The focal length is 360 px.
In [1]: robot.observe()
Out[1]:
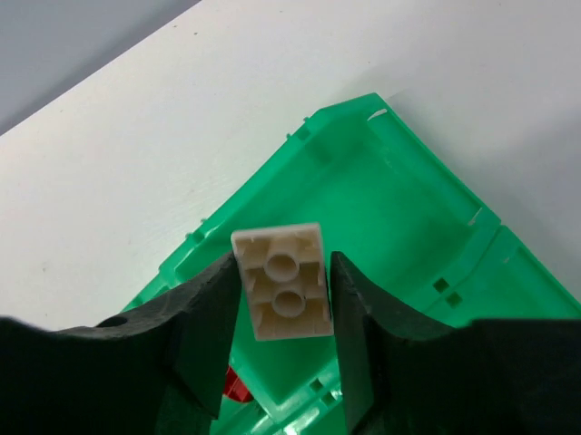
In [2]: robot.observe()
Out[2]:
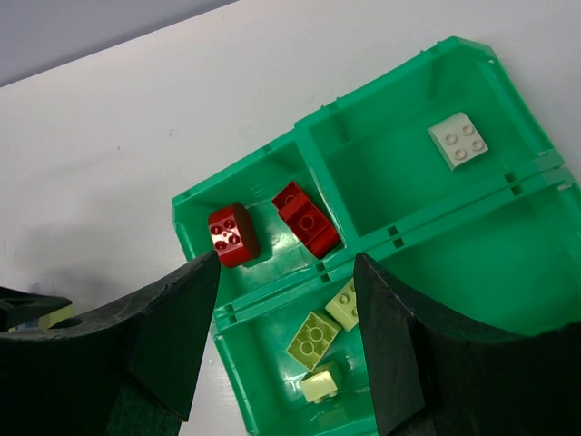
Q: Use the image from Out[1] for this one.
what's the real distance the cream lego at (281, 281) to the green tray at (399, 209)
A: 6.1 in
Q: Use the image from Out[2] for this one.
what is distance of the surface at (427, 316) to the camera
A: 3.2 in
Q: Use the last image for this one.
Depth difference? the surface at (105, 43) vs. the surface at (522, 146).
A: 7.9 in
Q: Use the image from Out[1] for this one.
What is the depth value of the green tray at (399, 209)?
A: 10.4 in
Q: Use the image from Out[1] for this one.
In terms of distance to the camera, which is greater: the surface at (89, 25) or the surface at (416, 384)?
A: the surface at (89, 25)
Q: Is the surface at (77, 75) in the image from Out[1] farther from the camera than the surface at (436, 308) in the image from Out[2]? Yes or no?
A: yes
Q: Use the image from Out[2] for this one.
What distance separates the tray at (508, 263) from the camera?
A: 12.1 in
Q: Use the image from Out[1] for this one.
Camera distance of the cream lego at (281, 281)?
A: 5.4 in
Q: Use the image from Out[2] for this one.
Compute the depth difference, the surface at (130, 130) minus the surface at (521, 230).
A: 5.9 in
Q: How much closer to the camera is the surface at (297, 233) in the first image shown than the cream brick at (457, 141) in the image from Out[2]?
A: 7.0 in
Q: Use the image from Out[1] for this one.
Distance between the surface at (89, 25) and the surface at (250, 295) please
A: 11.3 in
